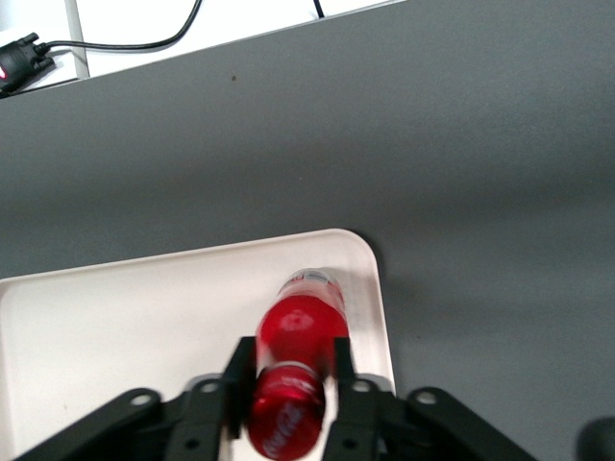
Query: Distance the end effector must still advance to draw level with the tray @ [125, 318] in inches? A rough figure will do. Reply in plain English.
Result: 7 in along the approach axis.
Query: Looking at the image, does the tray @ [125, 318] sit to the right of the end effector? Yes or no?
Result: no
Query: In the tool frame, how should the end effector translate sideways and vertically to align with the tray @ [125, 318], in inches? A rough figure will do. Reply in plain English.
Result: Shift 6 in to the left and 2 in down.
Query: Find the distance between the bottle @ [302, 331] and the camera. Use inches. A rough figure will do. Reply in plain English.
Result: The depth is 6 in.
